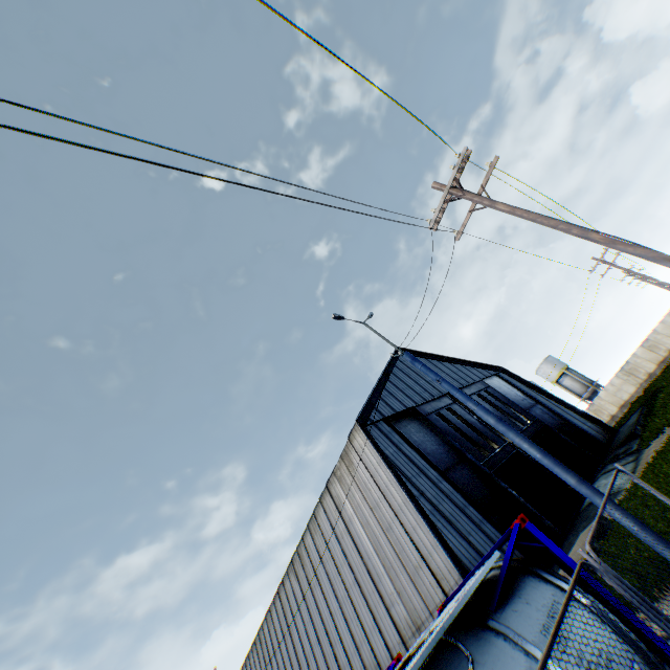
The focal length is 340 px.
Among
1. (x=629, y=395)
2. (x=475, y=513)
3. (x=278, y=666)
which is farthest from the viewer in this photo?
(x=629, y=395)

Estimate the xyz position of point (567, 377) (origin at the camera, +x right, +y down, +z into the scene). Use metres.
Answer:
(38.57, 7.02, 55.47)

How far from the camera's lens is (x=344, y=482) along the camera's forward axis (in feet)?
67.5

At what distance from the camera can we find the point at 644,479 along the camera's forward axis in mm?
13281

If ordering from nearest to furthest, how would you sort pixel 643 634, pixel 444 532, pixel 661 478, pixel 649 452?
1. pixel 643 634
2. pixel 661 478
3. pixel 444 532
4. pixel 649 452

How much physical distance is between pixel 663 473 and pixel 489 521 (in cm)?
749

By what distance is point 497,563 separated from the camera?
5.49 m

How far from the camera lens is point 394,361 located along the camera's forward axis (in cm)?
2928

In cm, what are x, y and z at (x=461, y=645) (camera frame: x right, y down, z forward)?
(151, 372, 402)

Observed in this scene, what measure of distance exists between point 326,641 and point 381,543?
392 inches

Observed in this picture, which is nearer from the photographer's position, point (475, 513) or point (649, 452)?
point (475, 513)

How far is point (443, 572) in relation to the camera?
14297 mm

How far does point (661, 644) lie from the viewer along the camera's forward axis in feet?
14.5

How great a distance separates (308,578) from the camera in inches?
934

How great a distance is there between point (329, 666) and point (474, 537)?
1425 cm

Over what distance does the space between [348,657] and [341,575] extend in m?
4.20

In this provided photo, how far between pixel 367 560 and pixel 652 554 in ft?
43.6

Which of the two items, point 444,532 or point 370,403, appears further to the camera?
point 370,403

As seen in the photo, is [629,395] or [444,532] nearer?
[444,532]

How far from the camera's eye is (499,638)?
4.06 metres

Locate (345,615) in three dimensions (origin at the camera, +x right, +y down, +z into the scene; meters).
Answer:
(0.65, 16.59, 19.84)

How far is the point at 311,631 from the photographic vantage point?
906 inches

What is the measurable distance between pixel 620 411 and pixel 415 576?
4680 cm
